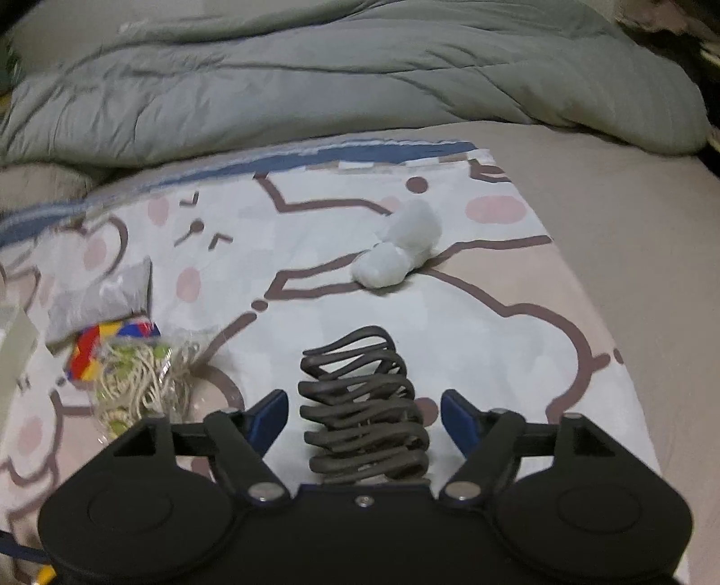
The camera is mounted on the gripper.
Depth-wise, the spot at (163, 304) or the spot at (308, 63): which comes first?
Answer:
The spot at (163, 304)
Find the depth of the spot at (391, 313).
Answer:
25.0 cm
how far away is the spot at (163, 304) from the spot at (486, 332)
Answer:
27.2 cm
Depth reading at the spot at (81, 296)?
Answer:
24.8 cm
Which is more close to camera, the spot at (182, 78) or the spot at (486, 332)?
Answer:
The spot at (486, 332)
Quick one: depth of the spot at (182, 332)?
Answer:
24.6 cm
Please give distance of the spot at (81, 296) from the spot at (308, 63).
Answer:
48.0 cm
